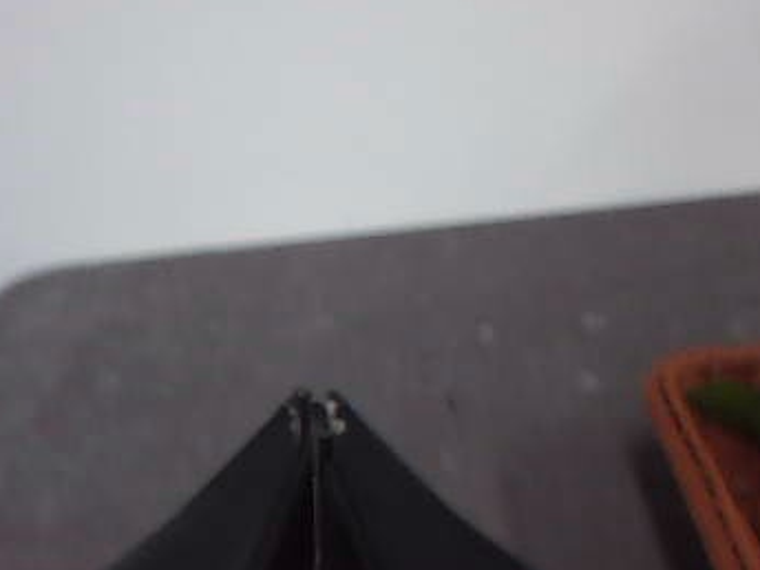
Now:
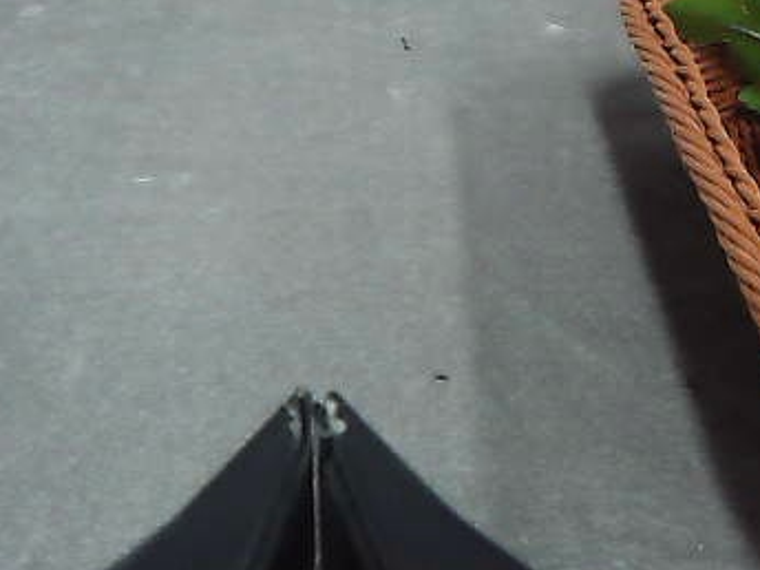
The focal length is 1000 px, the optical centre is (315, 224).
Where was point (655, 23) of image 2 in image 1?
[676, 416]
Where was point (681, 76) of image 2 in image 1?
[703, 477]
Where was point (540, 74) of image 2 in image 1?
[579, 434]
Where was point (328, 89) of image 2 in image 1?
hidden
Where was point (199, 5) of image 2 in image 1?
[259, 367]
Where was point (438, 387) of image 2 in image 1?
out of view
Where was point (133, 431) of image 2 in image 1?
out of view
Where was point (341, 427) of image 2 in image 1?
on the gripper
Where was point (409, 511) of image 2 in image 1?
on the gripper
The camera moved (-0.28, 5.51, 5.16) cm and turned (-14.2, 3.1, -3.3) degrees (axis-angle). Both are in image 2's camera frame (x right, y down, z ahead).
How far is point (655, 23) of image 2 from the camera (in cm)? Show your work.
Same point in image 1: (676, 416)
Lens distortion: small
Without the rotation = (676, 416) rotated by (14.2, -3.1, 3.3) degrees = (606, 183)
Parallax in y = 183 − 23 = 160 px
Pixels from centre = 183 − 224 = -41 px
Depth = (focal length × move down − pixels from centre × move ahead) / parallax = (1000 × 5.51 − (-41) × 5.16) / 160 = (5510 − (-211.56)) / 160 = 5721.56 / 160 = 35.8 cm
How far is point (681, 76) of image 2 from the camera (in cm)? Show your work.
Same point in image 1: (703, 477)
Lens distortion: small
Without the rotation = (703, 477) rotated by (14.2, -3.1, 3.3) degrees = (623, 241)
Parallax in y = 241 − 76 = 165 px
Pixels from centre = 241 − 224 = 17 px
Depth = (focal length × move down − pixels from centre × move ahead) / parallax = (1000 × 5.51 − 17 × 5.16) / 165 = (5510 − 87.72) / 165 = 5422.28 / 165 = 32.9 cm
